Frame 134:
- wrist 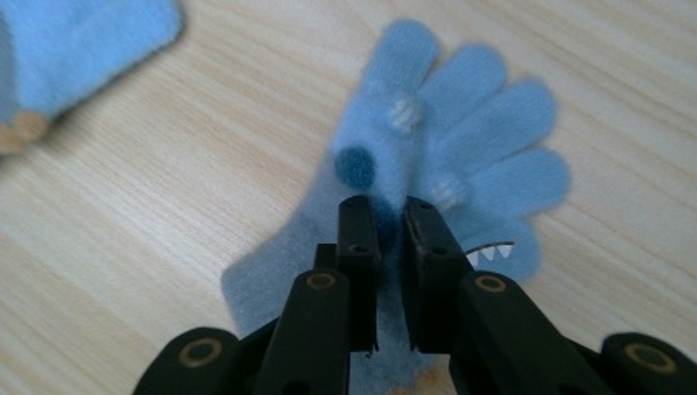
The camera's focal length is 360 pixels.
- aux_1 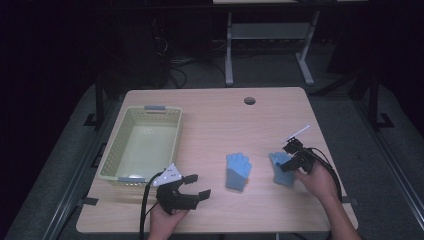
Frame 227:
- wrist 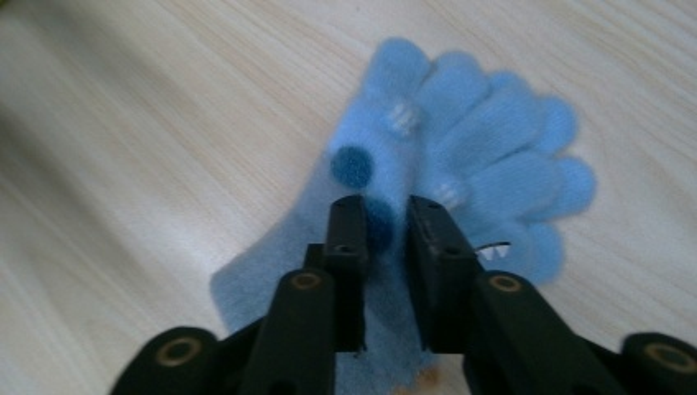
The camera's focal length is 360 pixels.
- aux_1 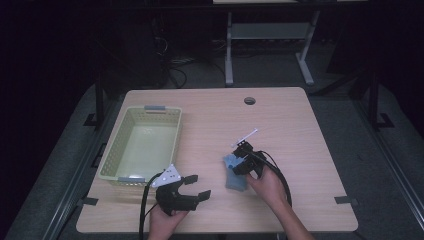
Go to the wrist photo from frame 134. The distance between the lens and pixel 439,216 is 8.2 cm.
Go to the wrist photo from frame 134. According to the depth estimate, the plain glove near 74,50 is 12.4 cm from the camera.
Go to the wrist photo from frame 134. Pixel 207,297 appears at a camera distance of 12.6 cm.
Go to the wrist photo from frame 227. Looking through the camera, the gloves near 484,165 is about 9.9 cm away.
